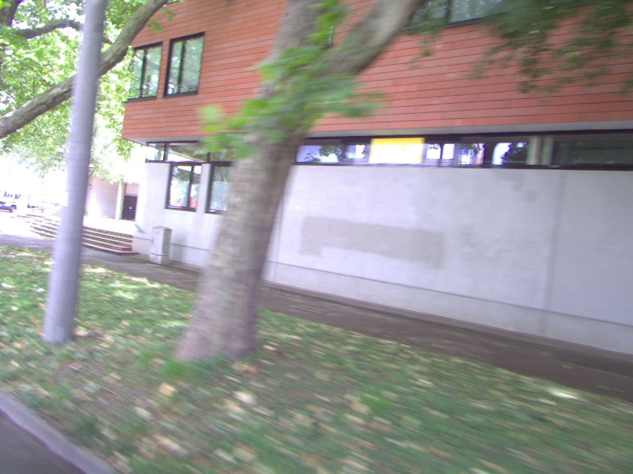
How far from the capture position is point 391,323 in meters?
7.50

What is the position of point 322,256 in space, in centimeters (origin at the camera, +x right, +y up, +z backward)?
(16, -49, -1018)

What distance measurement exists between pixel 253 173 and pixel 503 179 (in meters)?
6.56

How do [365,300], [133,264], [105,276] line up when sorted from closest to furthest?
1. [105,276]
2. [365,300]
3. [133,264]

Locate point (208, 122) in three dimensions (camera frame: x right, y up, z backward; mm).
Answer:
(-682, 694, -2472)

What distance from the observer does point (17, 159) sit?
23494 mm

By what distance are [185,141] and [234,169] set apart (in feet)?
35.5

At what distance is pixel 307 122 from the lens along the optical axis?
82.1 inches

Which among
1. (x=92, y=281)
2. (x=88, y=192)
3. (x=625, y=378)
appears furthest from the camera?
(x=92, y=281)

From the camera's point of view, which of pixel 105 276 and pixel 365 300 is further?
pixel 365 300

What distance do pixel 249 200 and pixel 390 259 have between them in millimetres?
6437

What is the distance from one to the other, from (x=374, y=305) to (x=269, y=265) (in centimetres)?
624

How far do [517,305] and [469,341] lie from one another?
6.00 ft

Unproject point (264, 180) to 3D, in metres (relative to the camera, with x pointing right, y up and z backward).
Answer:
(-0.44, 0.46, -3.28)

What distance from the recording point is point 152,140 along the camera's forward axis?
540 inches

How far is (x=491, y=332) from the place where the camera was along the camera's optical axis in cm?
759

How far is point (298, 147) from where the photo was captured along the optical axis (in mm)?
3434

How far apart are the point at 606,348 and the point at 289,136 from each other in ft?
23.5

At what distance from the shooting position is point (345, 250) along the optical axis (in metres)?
9.85

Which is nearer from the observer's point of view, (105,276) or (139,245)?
(105,276)

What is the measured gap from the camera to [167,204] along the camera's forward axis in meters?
13.5

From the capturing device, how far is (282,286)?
1052 cm

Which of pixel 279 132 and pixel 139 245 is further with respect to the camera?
pixel 139 245
